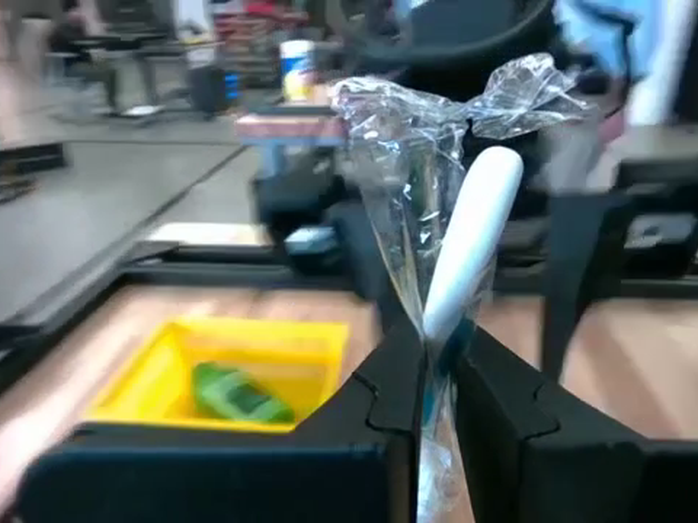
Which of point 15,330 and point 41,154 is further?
point 41,154

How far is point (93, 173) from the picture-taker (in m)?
4.230

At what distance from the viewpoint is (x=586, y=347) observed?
43.2cm

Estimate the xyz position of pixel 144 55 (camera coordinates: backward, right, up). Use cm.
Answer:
(-499.0, -206.3, 209.5)

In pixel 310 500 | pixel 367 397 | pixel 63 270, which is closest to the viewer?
pixel 310 500

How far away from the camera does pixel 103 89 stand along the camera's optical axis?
517.1cm

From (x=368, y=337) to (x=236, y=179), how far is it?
359.7 centimetres

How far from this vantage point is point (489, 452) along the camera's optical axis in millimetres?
68

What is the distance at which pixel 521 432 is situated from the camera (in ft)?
0.189

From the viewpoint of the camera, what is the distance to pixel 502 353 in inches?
3.26

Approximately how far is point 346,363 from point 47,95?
6.028 m

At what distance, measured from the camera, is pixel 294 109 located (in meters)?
1.769

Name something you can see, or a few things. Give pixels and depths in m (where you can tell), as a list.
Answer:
- clear plastic-wrapped stick (464, 218)
- green bottle (239, 395): 0.362 m

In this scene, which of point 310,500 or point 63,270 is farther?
point 63,270

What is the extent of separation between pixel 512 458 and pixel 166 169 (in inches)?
178.90

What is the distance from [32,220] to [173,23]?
257.1 centimetres

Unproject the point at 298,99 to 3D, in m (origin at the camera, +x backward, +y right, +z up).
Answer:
(-1.922, -0.196, 0.651)

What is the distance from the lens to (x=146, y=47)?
4.945m
